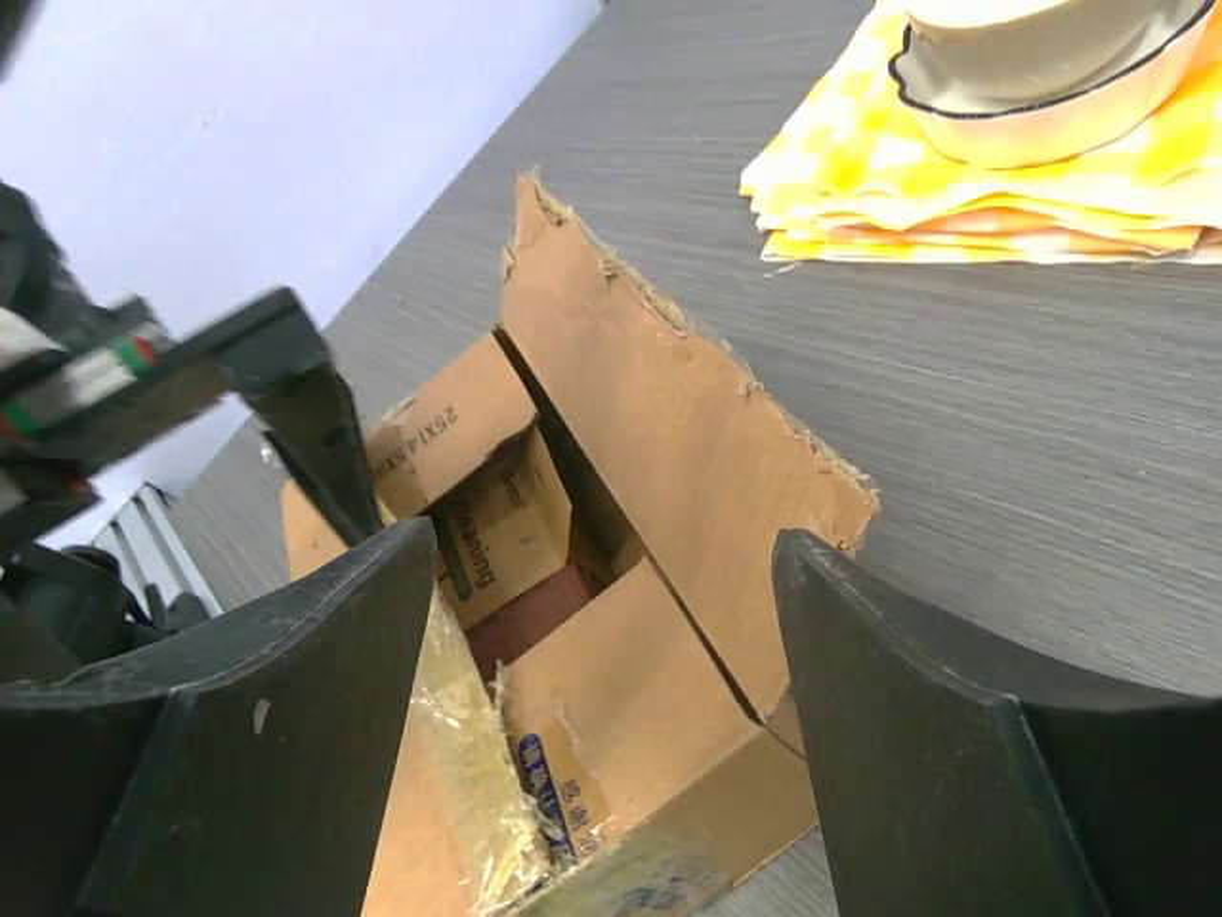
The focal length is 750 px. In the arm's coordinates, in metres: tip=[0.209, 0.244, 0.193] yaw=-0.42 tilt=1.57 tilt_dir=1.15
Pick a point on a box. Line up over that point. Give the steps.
Box: at (652, 721)
Spot straight below the gripper: (756, 694)
Error right in the image ~ -0.034 m
Error up in the image ~ -0.001 m
Image right, in the arm's axes = (cos(yaw), sin(yaw)) = (cos(-0.42), sin(-0.42)) = (0.913, -0.408)
Image up, in the arm's axes = (-sin(yaw), cos(yaw)) = (0.408, 0.913)
Move = error right * image right + error up * image up = -0.034 * (0.913, -0.408) + (-0.001) * (0.408, 0.913) = (-0.031, 0.013) m
Goal = tip + move = (0.209, 0.244) + (-0.031, 0.013) = (0.178, 0.257) m
Length of the move = sqrt((-0.031)**2 + 0.013**2) = 0.034 m
Lined up before the move (within 0.02 m)? 0.034 >= 0.02, so no
